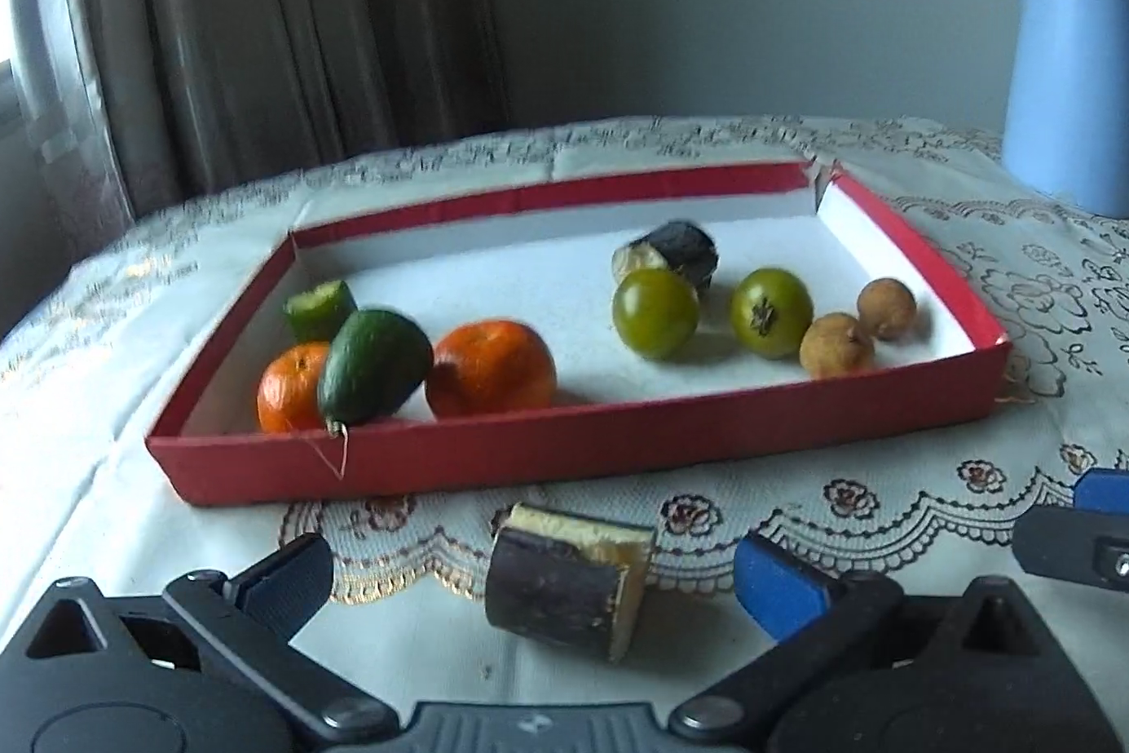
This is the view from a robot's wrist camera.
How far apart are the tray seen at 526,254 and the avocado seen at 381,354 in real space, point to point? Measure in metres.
roughly 0.16 m
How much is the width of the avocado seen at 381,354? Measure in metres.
My estimate is 0.03 m.
